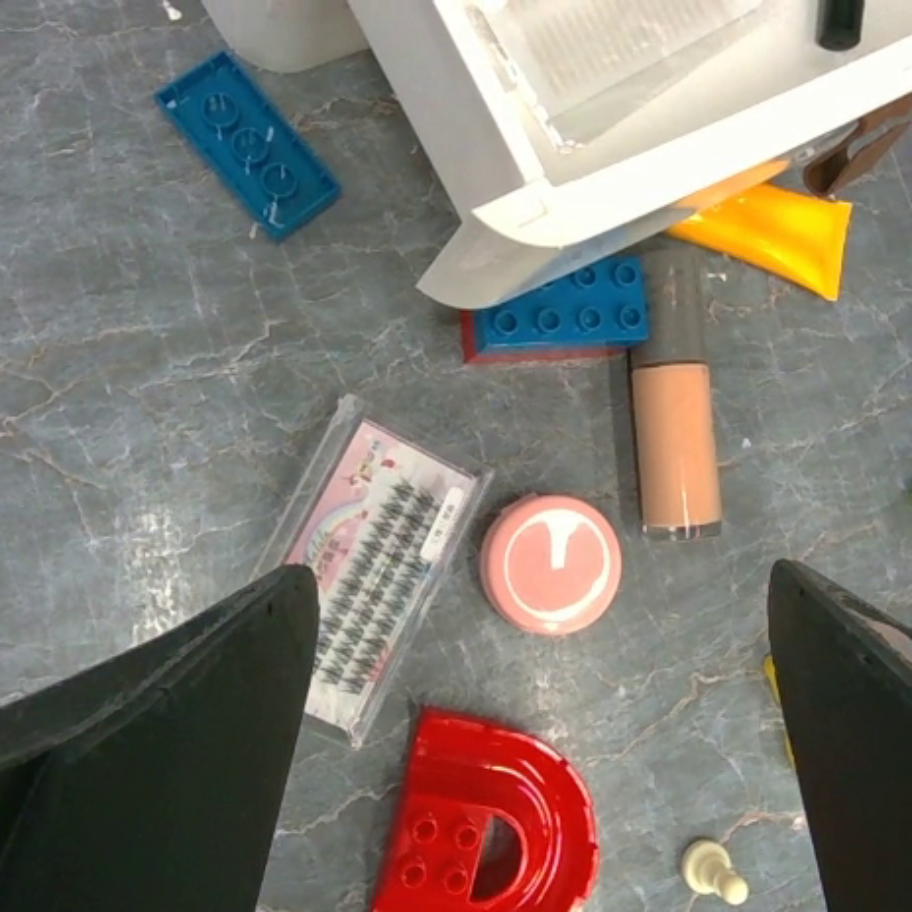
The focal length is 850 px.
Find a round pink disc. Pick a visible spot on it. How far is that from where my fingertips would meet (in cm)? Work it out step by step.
Where the fingertips would meet: pixel (538, 580), depth ≈ 14.9 cm
Round pink disc: pixel (551, 559), depth ≈ 33.0 cm
Ahead = object depth - fingertip depth = 33.0 - 14.9 = 18.1 cm
Right of the fingertips ≈ 0.2 cm
Down from the fingertips ≈ 1.4 cm
Distance = √(ahead² + right² + down²) = √(18.1² + 0.2² + 1.4²) = 18.2 cm
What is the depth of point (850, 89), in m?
0.23
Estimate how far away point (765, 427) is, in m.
0.38
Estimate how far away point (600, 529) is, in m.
0.34
